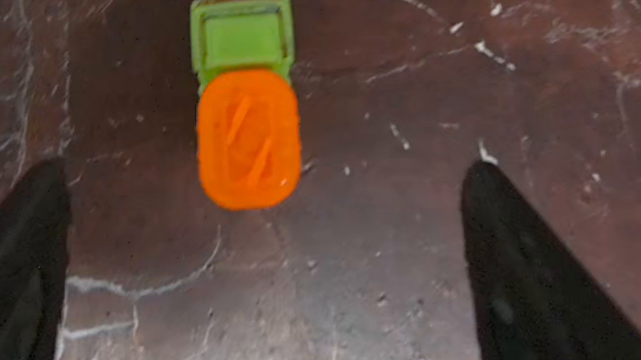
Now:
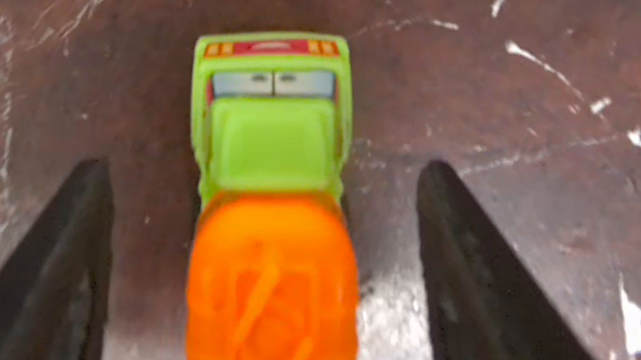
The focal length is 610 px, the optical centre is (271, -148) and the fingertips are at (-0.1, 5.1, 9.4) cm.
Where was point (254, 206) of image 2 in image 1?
[233, 73]
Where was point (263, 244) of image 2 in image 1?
[240, 88]
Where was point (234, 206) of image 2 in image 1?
[221, 76]
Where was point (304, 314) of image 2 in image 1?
[266, 124]
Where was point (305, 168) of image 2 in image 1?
[263, 52]
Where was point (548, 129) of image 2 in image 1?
[424, 45]
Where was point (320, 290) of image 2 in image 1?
[274, 111]
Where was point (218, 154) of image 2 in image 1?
[209, 51]
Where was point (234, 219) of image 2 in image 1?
[221, 81]
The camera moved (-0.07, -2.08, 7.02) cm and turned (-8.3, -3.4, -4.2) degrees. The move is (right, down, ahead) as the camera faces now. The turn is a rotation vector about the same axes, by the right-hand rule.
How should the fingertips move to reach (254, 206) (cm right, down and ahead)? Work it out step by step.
In image 1: (233, 73)
Lens distortion: small
Corrected for the turn = (233, 73) rotated by (8.3, 3.4, 4.2) degrees = (258, -25)
Parallax in y = -25 - 206 = -231 px
Pixels from centre = -25 - (-148) = 123 px
Depth = (focal length · move down - pixels from centre · move ahead) / parallax = (610 · (-2.08) - 123 · 7.02) / (-231) = (-1268.8 - 863.46) / (-231) = -2132.26 / (-231) = 9.2 cm
Right of the camera ≈ -0.3 cm
Down from the camera ≈ 5.0 cm
From the fingertips = (right, down, depth) - fingertips = (-0.3, 5.0, 9.2) - (-0.1, 5.1, 9.4) = (-0.2, -0.1, -0.2) cm
Between the fingers? yes
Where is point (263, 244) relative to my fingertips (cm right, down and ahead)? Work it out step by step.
In image 1: (240, 88)
Lens distortion: small
Corrected for the turn = (240, 88) rotated by (8.3, 3.4, 4.2) degrees = (264, -11)
Parallax in y = -11 - 244 = -255 px
Pixels from centre = -11 - (-148) = 137 px
Depth = (focal length · move down - pixels from centre · move ahead) / parallax = (610 · (-2.08) - 137 · 7.02) / (-255) = (-1268.8 - 961.74) / (-255) = -2230.54 / (-255) = 8.7 cm
Right of the camera ≈ -0.1 cm
Down from the camera ≈ 5.3 cm
From the fingertips = (right, down, depth) - fingertips = (-0.1, 5.3, 8.7) - (-0.1, 5.1, 9.4) = (0.0, 0.2, -0.7) cm
Between the fingers? yes
